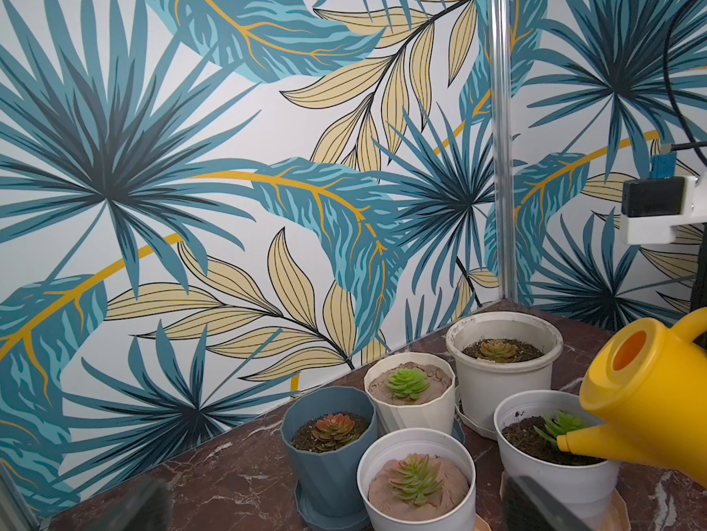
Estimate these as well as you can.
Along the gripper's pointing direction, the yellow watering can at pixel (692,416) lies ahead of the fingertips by 13.6 centimeters.
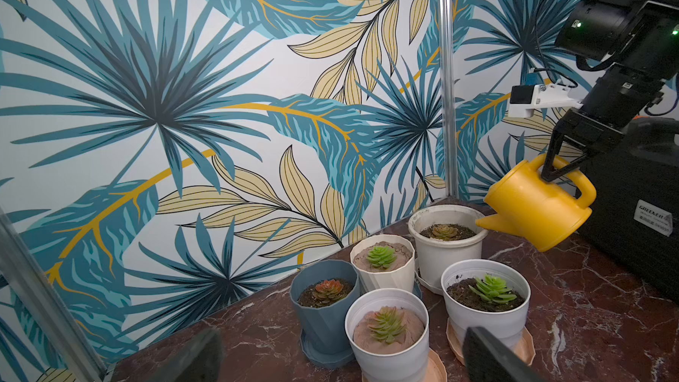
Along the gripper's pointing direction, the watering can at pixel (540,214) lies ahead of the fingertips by 28.1 centimeters.
